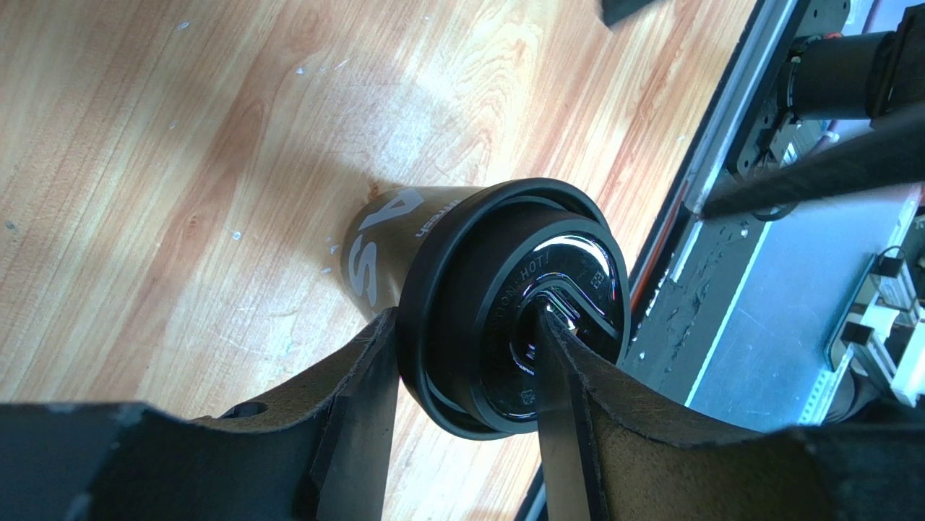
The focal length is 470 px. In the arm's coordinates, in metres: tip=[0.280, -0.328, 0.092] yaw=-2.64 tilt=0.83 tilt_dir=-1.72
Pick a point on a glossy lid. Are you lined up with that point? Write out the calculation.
Glossy lid: at (564, 271)
Spot straight below the gripper: (466, 324)
Offset right in the image ≈ 0.021 m
Offset up in the image ≈ 0.019 m
Image right, in the arm's axes = (cos(yaw), sin(yaw)) = (cos(-2.64), sin(-2.64)) = (-0.877, -0.481)
Image up, in the arm's axes = (-sin(yaw), cos(yaw)) = (0.481, -0.877)
Move = offset right · image right + offset up · image up = 0.021 · (-0.877, -0.481) + 0.019 · (0.481, -0.877) = (-0.009, -0.027) m
Goal = tip + move = (0.280, -0.328) + (-0.009, -0.027) = (0.271, -0.355) m
Distance to move = √((-0.009)² + (-0.027)²) = 0.028 m
Lined up (within 0.02 m)? 0.028 ≥ 0.02, so no
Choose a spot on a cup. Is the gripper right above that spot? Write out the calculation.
Cup: at (381, 244)
Spot straight below the gripper: (466, 324)
Offset right in the image ≈ -0.014 m
Offset up in the image ≈ 0.021 m
Image right, in the arm's axes = (cos(yaw), sin(yaw)) = (cos(-2.64), sin(-2.64)) = (-0.877, -0.481)
Image up, in the arm's axes = (-sin(yaw), cos(yaw)) = (0.481, -0.877)
Move = offset right · image right + offset up · image up = -0.014 · (-0.877, -0.481) + 0.021 · (0.481, -0.877) = (0.022, -0.012) m
Goal = tip + move = (0.280, -0.328) + (0.022, -0.012) = (0.302, -0.340) m
Distance to move = √(0.022² + (-0.012)²) = 0.025 m
Lined up (within 0.02 m)? 0.025 ≥ 0.02, so no
